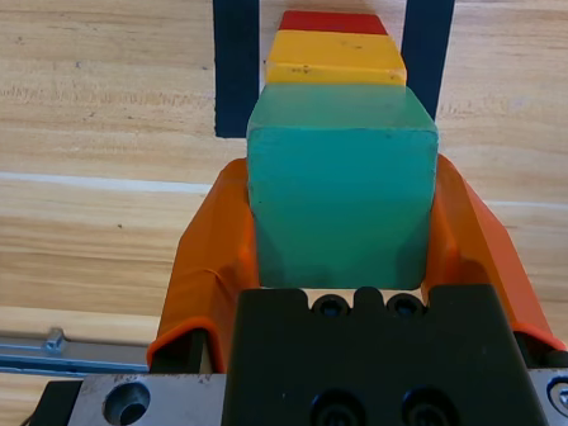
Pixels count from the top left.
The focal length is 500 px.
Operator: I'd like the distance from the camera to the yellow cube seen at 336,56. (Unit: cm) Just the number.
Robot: 14.9
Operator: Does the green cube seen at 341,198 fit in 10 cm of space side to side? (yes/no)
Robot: yes
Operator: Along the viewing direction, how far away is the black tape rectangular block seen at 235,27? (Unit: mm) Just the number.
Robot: 217
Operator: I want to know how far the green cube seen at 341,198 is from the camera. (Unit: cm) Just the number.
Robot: 11.4
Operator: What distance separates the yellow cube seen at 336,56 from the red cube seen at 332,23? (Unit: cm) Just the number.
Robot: 4.5
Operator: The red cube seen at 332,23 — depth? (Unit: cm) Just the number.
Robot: 18.9
